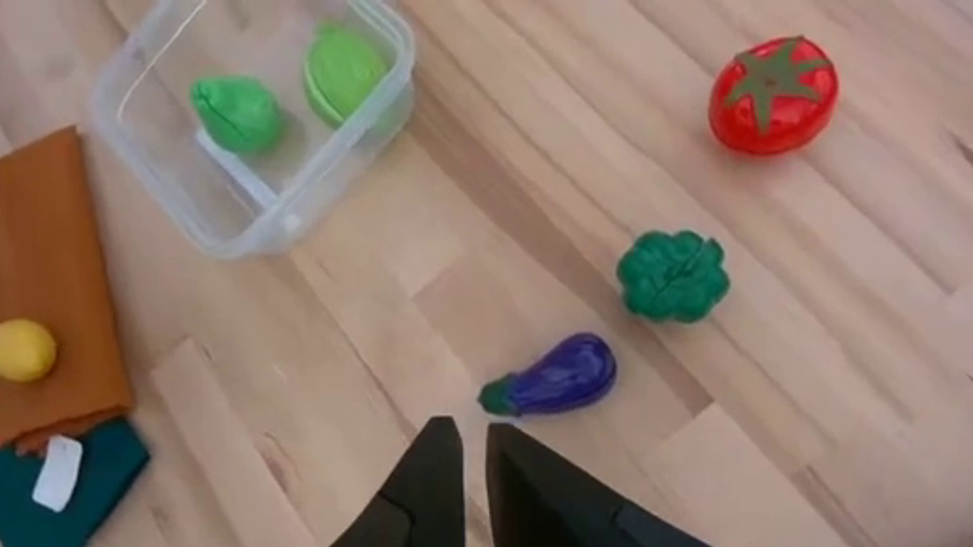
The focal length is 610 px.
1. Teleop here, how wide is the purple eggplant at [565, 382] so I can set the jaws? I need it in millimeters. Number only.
29
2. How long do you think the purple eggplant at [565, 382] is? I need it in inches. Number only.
2.5
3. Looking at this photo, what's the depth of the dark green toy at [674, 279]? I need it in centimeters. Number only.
27.9
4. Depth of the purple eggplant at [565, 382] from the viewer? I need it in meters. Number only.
0.312
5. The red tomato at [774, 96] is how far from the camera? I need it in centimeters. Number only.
28.3
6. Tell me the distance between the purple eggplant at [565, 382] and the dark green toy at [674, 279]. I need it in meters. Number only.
0.073
